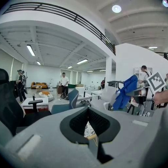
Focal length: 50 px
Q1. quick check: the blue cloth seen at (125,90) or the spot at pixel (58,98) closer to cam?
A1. Depth-wise, of the blue cloth seen at (125,90) and the spot at pixel (58,98), the nearer is the blue cloth seen at (125,90).

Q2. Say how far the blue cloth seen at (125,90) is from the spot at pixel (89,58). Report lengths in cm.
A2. The estimated distance from the spot at pixel (89,58) to the blue cloth seen at (125,90) is 358.7cm.

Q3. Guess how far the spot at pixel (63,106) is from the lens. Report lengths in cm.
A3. The spot at pixel (63,106) sits 98.1cm from the camera.

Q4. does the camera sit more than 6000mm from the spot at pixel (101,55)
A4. Nope.

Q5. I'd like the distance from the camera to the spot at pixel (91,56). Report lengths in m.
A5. Seen from the camera, the spot at pixel (91,56) lies at a depth of 2.909m.

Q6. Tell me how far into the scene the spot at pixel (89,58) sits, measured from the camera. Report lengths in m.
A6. From the viewpoint of this photo, the spot at pixel (89,58) is 3.257m away.

